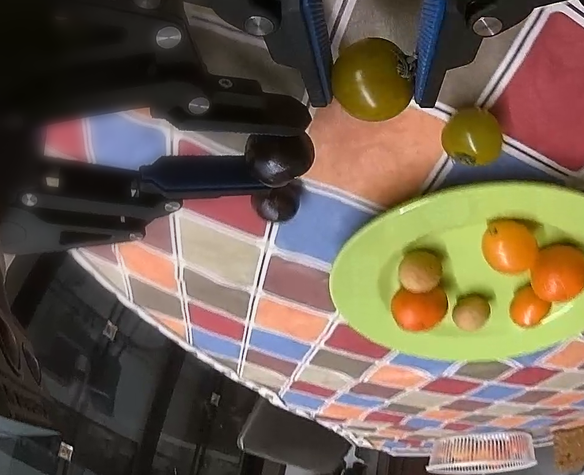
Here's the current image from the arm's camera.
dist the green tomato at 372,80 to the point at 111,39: 7.8 centimetres
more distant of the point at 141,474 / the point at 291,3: the point at 141,474
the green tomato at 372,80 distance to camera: 10.4 centimetres
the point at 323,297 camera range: 31.5 centimetres
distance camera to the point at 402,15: 12.9 centimetres
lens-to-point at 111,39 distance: 8.5 centimetres
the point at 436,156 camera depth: 17.8 centimetres
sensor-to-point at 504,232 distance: 17.8 centimetres
